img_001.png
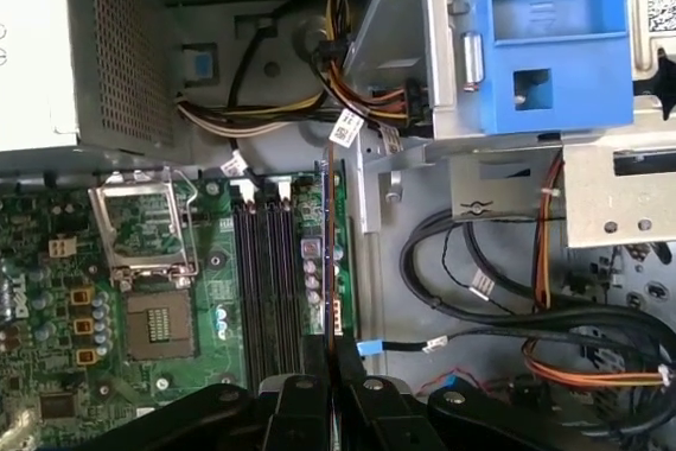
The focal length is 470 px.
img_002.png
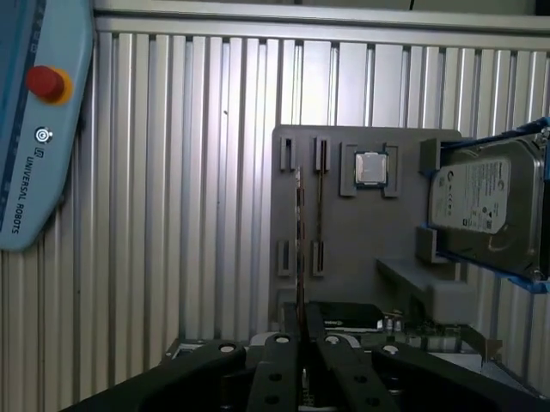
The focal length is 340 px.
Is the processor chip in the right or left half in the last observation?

right

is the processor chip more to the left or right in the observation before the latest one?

left

